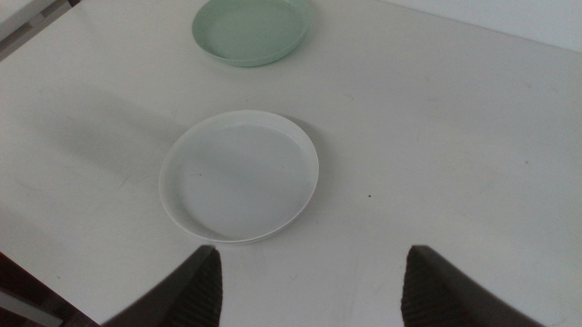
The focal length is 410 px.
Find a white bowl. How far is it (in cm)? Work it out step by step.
Position in the image: (240, 174)
Edges: (159, 176), (318, 176)
Size in the image = 318 - 159 = 159 px
Physical size ≈ 18.6 cm
Depth = focal length × physical size / size in the image = 410 × 18.6 / 159 = 48.0 cm
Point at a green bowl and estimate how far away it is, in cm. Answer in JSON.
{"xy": [252, 29], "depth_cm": 64.5}
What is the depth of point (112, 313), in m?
0.415
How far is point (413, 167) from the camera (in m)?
0.477
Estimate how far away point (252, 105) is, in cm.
56.0
